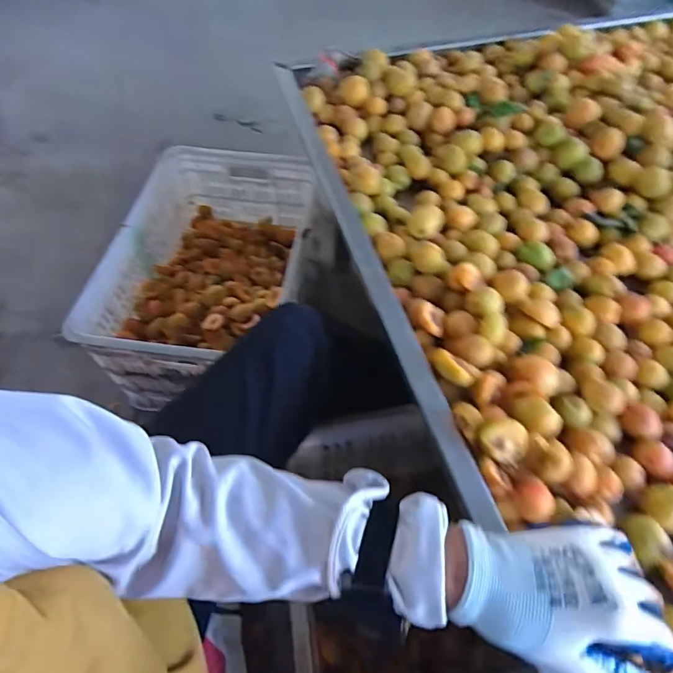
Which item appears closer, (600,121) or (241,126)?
(600,121)

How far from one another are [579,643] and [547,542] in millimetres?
60

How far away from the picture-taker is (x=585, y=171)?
27.59 inches

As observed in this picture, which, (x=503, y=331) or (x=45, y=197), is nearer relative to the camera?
(x=503, y=331)

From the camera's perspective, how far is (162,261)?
101.7 cm

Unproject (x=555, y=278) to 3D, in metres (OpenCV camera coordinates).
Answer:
(0.284, -0.075, 0.589)

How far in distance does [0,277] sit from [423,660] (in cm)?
128.4

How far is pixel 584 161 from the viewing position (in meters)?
0.70

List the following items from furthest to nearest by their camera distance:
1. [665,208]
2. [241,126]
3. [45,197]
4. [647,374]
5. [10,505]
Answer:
[241,126] > [45,197] > [665,208] > [647,374] > [10,505]

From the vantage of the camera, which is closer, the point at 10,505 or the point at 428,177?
the point at 10,505

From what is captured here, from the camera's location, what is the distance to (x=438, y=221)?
628 millimetres

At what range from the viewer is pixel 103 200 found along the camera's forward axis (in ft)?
4.04

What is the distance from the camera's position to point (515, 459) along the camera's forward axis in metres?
0.42

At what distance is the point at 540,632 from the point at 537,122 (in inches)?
28.50

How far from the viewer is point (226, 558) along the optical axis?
1.024 ft

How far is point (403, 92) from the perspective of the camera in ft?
2.55

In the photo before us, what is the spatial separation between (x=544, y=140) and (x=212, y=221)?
2.433ft

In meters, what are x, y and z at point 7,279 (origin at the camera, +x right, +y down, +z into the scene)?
(-0.849, -0.146, 1.170)

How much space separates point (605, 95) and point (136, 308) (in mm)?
940

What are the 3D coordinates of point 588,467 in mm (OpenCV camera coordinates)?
(242, 126, 434)

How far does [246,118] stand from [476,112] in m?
1.00

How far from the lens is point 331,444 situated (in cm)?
68.2

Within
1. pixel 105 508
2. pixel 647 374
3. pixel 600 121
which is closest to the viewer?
pixel 105 508
